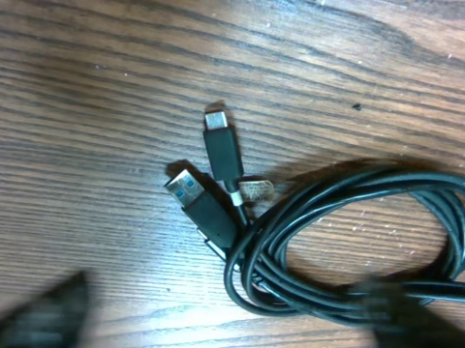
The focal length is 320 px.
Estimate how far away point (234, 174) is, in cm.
13.2
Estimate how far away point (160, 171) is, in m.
0.135
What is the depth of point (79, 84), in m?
0.115
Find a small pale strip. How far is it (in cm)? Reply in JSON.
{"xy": [256, 188], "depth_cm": 14.2}
